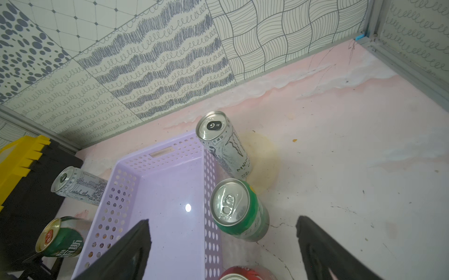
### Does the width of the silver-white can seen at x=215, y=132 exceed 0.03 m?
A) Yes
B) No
A

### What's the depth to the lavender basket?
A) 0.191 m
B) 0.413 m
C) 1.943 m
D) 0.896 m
B

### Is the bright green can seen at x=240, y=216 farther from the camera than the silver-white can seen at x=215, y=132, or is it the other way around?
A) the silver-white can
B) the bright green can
A

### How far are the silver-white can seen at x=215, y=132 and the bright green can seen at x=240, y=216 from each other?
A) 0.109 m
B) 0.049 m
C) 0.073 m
A

